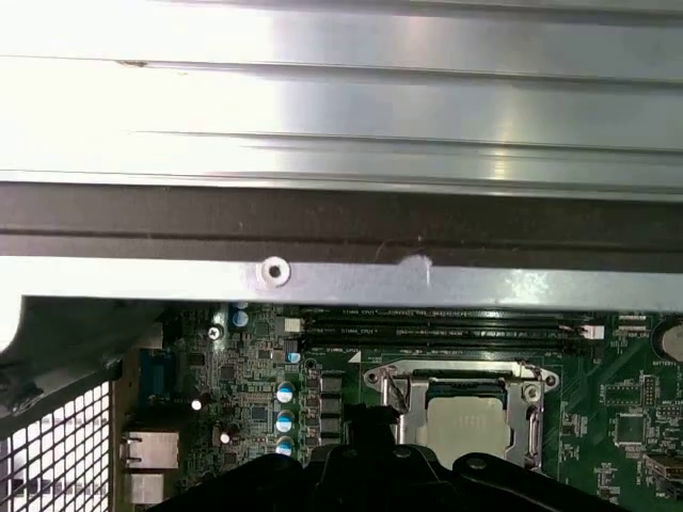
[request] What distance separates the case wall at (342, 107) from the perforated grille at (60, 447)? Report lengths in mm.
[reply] 205 mm.
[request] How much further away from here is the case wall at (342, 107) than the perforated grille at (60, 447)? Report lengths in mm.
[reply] 94 mm.
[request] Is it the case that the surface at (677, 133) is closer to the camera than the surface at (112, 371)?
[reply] No.
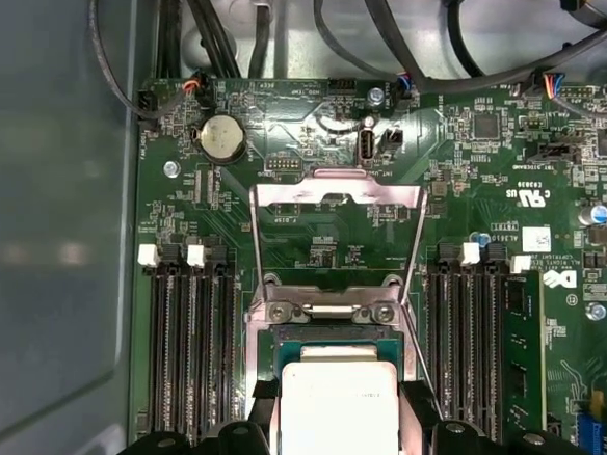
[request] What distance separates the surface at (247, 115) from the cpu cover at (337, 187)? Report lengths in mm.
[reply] 76 mm.
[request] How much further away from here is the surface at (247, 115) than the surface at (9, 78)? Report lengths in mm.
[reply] 77 mm.
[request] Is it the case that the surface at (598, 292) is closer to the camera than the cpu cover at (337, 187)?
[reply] No.
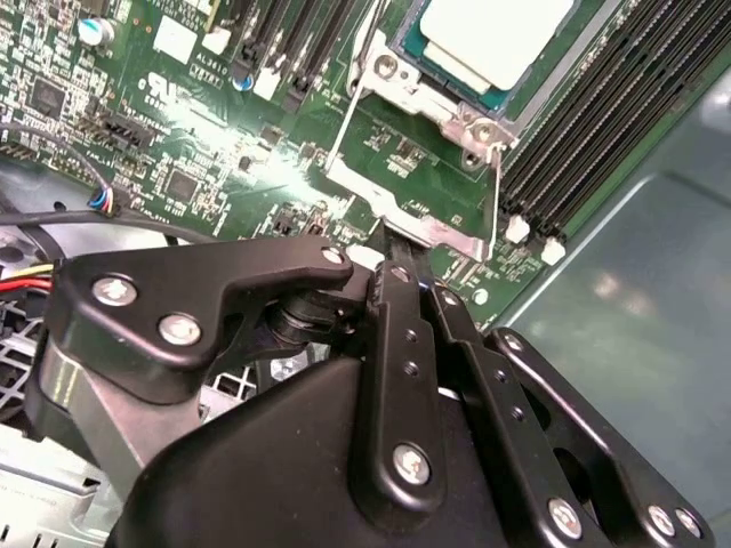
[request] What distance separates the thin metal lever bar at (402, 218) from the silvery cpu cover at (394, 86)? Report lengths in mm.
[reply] 51 mm.
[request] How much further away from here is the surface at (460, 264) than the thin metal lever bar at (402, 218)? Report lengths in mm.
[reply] 49 mm.
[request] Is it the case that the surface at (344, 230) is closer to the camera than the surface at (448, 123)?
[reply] No.
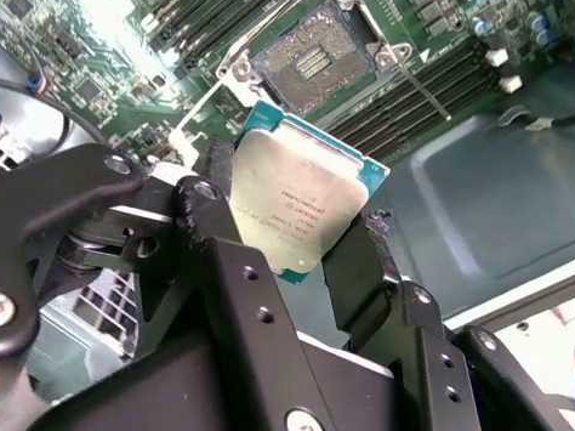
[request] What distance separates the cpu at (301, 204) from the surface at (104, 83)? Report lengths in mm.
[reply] 206 mm.
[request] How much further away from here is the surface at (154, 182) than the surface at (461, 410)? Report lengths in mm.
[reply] 30 mm.
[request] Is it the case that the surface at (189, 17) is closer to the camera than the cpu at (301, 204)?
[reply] No.
